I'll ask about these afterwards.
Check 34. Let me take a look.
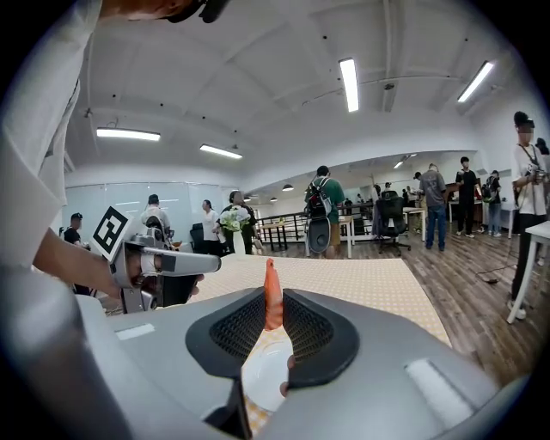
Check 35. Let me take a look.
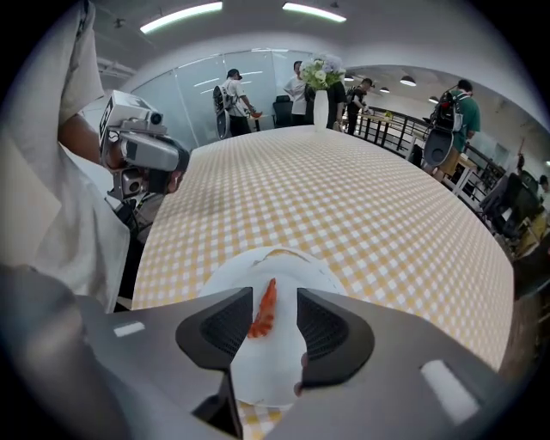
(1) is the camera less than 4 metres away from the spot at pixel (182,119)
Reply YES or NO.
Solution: YES.
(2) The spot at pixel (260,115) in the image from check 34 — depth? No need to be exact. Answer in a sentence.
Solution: The range from the camera to the spot at pixel (260,115) in the image from check 34 is 2.8 metres.
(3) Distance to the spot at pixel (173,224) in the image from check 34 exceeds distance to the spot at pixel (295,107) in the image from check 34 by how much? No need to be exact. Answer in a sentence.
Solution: With the spot at pixel (295,107) in the image from check 34 set to zero depth, the spot at pixel (173,224) in the image from check 34 sits at 0.9 metres.
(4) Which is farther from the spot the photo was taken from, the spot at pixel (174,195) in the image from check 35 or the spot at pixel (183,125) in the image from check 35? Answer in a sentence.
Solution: Between the spot at pixel (174,195) in the image from check 35 and the spot at pixel (183,125) in the image from check 35, the object deeper in the scene is the spot at pixel (183,125) in the image from check 35.
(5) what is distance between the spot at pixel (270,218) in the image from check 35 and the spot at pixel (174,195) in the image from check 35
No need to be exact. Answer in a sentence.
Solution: The estimated distance from the spot at pixel (174,195) in the image from check 35 to the spot at pixel (270,218) in the image from check 35 is 0.3 metres.
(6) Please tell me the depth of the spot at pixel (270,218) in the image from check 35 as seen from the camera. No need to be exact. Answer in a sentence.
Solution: From where the picture was taken, the spot at pixel (270,218) in the image from check 35 is about 0.2 metres away.
